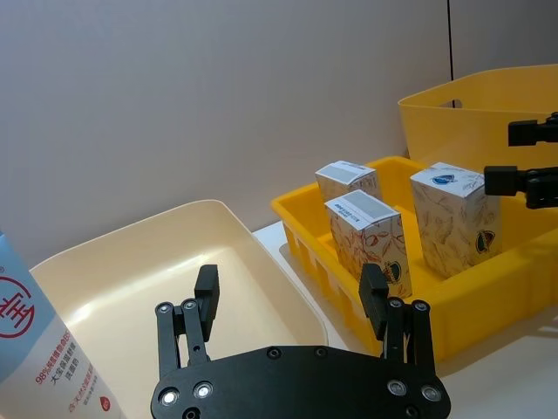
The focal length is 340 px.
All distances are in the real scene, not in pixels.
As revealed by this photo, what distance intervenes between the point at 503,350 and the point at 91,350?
1.253 ft

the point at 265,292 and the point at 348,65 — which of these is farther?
the point at 348,65

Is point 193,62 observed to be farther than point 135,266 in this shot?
No

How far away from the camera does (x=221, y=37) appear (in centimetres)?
41.8

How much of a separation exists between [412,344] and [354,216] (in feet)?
0.42

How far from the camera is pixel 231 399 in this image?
0.12 m

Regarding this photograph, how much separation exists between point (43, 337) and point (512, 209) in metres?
0.36

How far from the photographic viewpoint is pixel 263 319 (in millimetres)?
333

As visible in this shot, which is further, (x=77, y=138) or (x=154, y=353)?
(x=77, y=138)

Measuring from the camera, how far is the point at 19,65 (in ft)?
1.17

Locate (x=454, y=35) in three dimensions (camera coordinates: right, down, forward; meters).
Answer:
(0.280, -0.279, 0.539)

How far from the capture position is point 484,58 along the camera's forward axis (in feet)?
1.88

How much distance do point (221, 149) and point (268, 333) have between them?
0.25 meters

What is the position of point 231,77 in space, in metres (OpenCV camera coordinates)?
(-0.060, -0.170, 0.437)

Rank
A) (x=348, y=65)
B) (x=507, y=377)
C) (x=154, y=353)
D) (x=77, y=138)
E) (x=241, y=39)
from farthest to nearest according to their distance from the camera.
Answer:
(x=348, y=65) > (x=241, y=39) > (x=77, y=138) > (x=154, y=353) > (x=507, y=377)

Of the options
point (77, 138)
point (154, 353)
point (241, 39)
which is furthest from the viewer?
point (241, 39)

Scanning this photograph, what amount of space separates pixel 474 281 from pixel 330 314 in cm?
13.9

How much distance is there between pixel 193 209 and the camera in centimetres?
45.5

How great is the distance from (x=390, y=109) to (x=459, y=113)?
0.495 ft

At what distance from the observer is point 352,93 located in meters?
0.51

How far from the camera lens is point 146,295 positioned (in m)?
0.43

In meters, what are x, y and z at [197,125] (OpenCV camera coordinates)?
(-0.104, -0.110, 0.440)

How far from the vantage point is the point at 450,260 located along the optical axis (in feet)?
0.97
